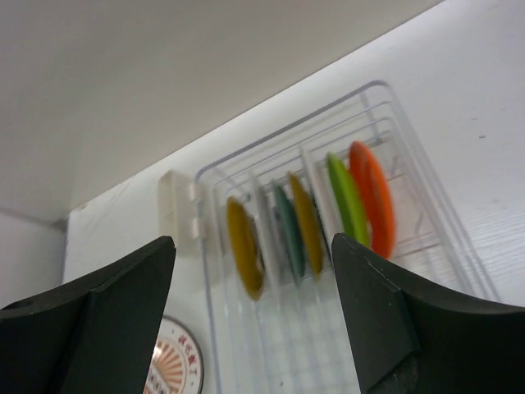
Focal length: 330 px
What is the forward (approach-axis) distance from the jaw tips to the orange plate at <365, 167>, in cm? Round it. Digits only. 18
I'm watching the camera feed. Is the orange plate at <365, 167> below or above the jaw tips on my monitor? above
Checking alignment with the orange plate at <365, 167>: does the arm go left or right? right
